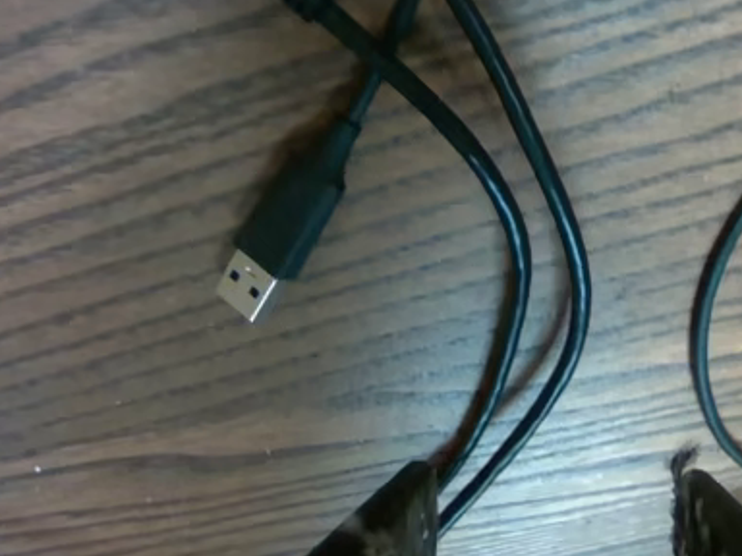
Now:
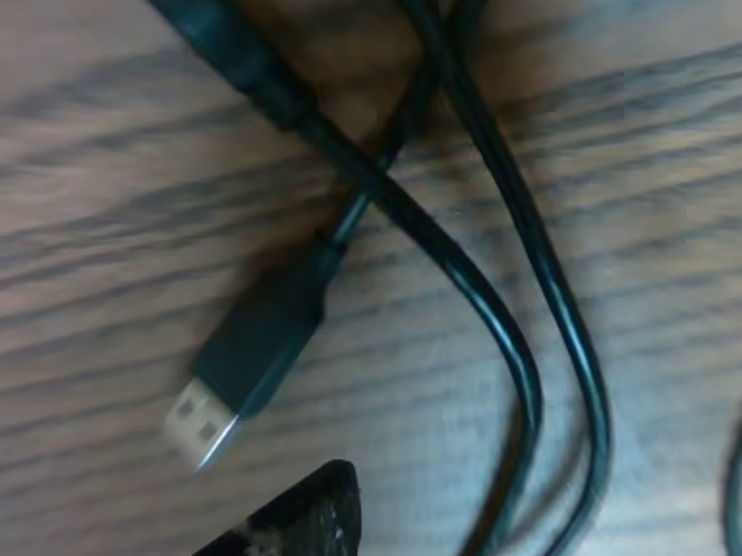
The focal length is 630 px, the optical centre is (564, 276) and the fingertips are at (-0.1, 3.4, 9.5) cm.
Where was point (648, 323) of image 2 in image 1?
[614, 189]
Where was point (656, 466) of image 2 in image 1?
[629, 319]
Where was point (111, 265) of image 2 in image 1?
[164, 156]
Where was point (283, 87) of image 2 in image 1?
out of view
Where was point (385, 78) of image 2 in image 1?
out of view
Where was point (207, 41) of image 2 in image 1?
out of view
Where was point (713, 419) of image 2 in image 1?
[676, 275]
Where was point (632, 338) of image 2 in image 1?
[602, 203]
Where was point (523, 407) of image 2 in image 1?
[516, 270]
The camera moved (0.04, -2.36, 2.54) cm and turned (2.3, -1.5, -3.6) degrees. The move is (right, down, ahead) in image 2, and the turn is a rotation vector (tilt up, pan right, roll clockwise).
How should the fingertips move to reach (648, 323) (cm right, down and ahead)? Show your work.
Match in image 1: (614, 189)
Lens distortion: small
With the camera's turn undone = (614, 189) rotated by (-2.3, 1.5, 3.6) degrees = (635, 218)
Parallax in y = 218 − 323 = -105 px
Pixels from centre = 218 − 276 = -58 px
Depth = (focal length × move down − pixels from centre × move ahead) / parallax = (630 × (-2.36) − (-58) × 2.54) / (-105) = (-1486.8 − (-147.32)) / (-105) = -1339.48 / (-105) = 12.8 cm
Right of the camera = (x − centre x) × depth / focal length = (648 − 564) × 12.8 / 630 = 1.7 cm
Down from the camera = (y − centre y) × depth / focal length = (323 − 276) × 12.8 / 630 = 1.0 cm
From the fingertips = (right, down, depth) − fingertips = (1.7, 1.0, 12.8) − (-0.1, 3.4, 9.5) = (1.8, -2.4, 3.3) cm
Between the fingers? no
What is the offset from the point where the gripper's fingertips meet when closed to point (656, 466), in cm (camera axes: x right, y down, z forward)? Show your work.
Match in image 1: (629, 319)
Lens distortion: small
With the camera's turn undone = (629, 319) rotated by (-2.3, 1.5, 3.6) degrees = (642, 349)
Parallax in y = 349 − 466 = -117 px
Pixels from centre = 349 − 276 = 73 px
Depth = (focal length × move down − pixels from centre × move ahead) / parallax = (630 × (-2.36) − 73 × 2.54) / (-117) = (-1486.8 − 185.42) / (-117) = -1672.22 / (-117) = 14.3 cm
Right of the camera = (x − centre x) × depth / focal length = (656 − 564) × 14.3 / 630 = 2.1 cm
Down from the camera = (y − centre y) × depth / focal length = (466 − 276) × 14.3 / 630 = 4.3 cm
From the fingertips = (right, down, depth) − fingertips = (2.1, 4.3, 14.3) − (-0.1, 3.4, 9.5) = (2.2, 0.9, 4.8) cm
Between the fingers? no
